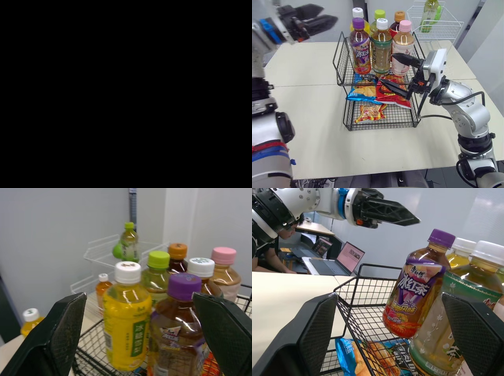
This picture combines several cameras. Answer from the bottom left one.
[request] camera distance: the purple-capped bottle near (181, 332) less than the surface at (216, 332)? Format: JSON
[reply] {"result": false}
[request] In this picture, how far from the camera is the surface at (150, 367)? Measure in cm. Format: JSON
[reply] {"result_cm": 20.2}
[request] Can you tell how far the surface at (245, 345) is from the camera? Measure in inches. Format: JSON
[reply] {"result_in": 2.4}
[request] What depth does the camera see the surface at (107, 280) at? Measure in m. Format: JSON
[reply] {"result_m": 0.489}
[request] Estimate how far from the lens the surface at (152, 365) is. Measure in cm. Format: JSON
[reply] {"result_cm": 19.8}
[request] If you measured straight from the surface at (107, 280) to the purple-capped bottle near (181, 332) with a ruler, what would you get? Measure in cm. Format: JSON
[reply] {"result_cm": 36.4}
